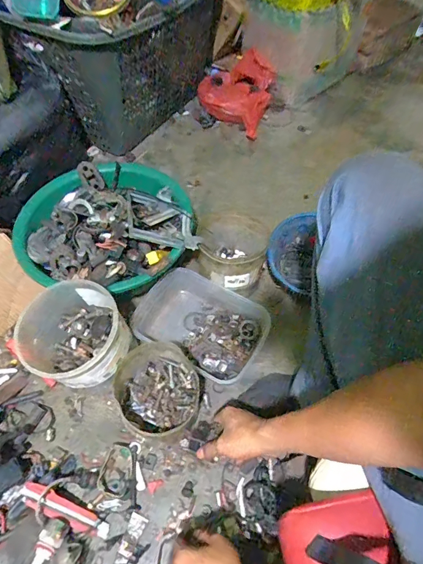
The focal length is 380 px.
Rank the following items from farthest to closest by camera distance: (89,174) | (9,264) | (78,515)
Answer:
(89,174), (9,264), (78,515)

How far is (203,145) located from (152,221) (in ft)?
1.713

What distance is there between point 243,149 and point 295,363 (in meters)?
0.655

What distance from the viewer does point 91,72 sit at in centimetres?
86.8

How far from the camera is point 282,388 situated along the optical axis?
2.352 feet

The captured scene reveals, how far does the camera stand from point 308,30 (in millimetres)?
1061

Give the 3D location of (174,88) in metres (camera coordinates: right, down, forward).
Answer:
(-0.104, -0.542, 1.058)

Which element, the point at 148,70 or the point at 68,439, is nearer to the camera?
the point at 68,439

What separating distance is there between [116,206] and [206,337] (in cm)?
30.9

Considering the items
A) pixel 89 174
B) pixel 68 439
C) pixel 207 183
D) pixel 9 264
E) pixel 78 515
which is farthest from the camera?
pixel 207 183

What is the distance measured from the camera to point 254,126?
106.8 centimetres

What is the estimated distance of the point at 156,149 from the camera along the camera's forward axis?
1.051 m

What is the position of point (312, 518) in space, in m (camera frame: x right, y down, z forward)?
(0.122, 0.285, 0.455)

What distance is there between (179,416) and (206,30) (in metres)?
1.008

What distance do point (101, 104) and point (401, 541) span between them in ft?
3.315

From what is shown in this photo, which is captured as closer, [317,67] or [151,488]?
[151,488]

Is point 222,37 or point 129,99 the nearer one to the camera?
point 129,99

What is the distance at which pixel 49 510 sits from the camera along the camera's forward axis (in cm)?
57.9

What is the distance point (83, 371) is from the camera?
59.0 centimetres

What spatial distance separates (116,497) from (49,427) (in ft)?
0.567

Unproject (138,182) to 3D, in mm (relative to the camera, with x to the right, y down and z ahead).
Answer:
(-168, -228, 865)

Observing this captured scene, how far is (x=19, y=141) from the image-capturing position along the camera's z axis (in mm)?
858

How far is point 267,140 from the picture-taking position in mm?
1112
